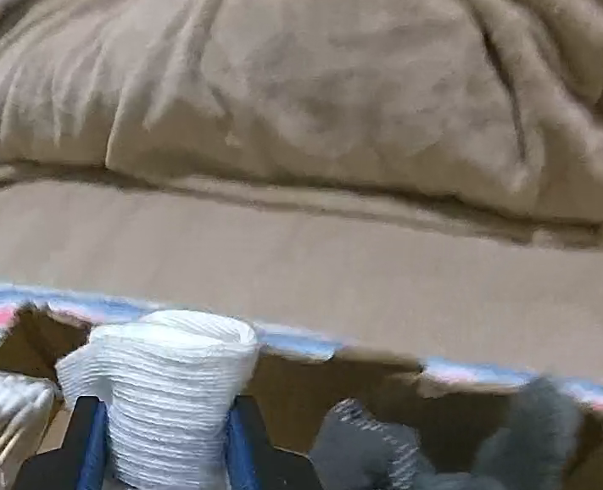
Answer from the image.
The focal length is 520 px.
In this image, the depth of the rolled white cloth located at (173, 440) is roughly 11 centimeters.
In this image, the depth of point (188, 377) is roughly 11 centimeters.
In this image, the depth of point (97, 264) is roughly 37 centimeters.
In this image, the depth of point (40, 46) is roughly 42 centimeters.
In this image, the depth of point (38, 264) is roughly 38 centimeters.
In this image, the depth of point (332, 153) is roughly 38 centimeters.
